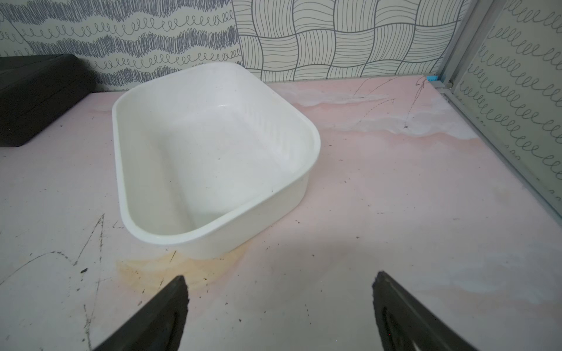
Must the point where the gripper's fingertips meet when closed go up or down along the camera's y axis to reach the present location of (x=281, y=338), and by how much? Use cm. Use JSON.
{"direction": "down", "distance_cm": 6.0}

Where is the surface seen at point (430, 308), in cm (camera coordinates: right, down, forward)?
(11.2, 9.3, 14.4)

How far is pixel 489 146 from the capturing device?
250 mm

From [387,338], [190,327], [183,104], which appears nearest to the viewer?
[387,338]

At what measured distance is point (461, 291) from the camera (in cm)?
14.9

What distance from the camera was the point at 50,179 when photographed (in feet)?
0.847

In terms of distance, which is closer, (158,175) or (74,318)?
(74,318)

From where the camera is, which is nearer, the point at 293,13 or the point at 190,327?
the point at 190,327

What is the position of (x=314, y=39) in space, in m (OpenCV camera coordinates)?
(0.070, -0.239, 0.379)

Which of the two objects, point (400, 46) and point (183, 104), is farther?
point (400, 46)

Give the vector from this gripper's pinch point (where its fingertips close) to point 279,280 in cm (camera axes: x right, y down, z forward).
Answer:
(0.1, 3.3, 6.8)

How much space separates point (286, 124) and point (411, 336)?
192mm

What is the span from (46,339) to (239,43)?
1.448 ft

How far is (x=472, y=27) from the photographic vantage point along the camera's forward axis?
32.9cm

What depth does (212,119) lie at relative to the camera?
0.321 m

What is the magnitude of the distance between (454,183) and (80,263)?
1.245 feet

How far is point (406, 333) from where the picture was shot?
0.073m

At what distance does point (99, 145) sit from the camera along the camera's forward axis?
0.298m

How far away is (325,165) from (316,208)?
58 millimetres

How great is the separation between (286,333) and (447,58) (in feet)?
1.660

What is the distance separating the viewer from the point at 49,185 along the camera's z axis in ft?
0.822

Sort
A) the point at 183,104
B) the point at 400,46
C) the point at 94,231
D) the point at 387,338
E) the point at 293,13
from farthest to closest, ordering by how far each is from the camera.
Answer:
the point at 400,46 > the point at 293,13 > the point at 183,104 > the point at 94,231 > the point at 387,338

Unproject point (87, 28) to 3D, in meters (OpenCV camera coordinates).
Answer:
(-0.375, -0.264, 0.385)

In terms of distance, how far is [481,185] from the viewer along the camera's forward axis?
0.207 m

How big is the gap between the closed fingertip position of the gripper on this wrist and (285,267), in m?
0.079

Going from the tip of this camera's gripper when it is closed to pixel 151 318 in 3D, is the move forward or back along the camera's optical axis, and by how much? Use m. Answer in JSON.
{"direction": "back", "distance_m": 0.026}
